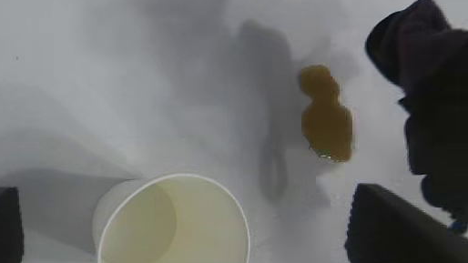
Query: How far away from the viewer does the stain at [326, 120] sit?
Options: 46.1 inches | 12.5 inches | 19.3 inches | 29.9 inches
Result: 12.5 inches
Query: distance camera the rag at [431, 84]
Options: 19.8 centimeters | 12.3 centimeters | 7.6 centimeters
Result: 19.8 centimeters
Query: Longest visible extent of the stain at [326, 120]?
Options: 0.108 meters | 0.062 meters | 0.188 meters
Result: 0.062 meters
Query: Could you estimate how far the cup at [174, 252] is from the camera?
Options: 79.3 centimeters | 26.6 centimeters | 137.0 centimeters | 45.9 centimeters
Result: 26.6 centimeters
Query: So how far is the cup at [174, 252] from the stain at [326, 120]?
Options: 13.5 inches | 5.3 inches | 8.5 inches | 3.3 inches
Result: 5.3 inches
